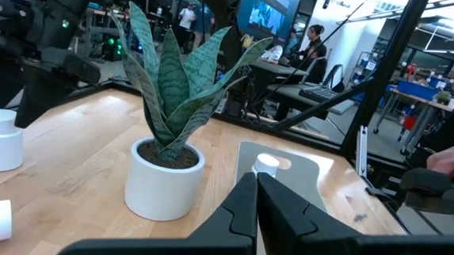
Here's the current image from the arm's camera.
**Question:** Moving sideways, through which edge could the white cylinder at <1, 155> leave the frame after the shorter trip: right or left?
[A] left
[B] right
**Answer:** [A] left

**Question:** Imagine wiping the image blank with a sideways stroke beginning at the right border. Does the white cylinder at <1, 155> vanish ahead of the centre point?
[A] yes
[B] no
**Answer:** [B] no

